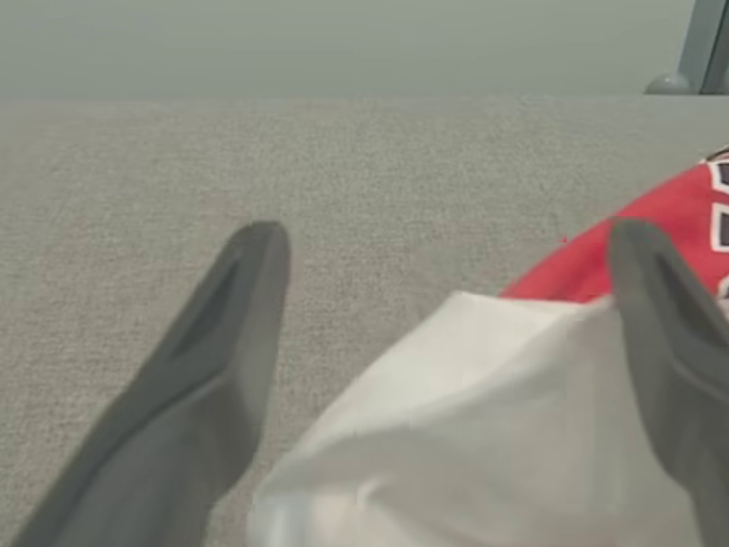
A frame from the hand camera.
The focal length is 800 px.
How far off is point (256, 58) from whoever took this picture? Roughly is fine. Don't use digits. six hundred thirty-two millimetres
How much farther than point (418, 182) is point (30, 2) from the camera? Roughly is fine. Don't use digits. two hundred ninety-seven millimetres
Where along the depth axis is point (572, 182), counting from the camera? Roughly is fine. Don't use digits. two hundred ninety-six millimetres
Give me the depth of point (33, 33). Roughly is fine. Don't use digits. six hundred eleven millimetres
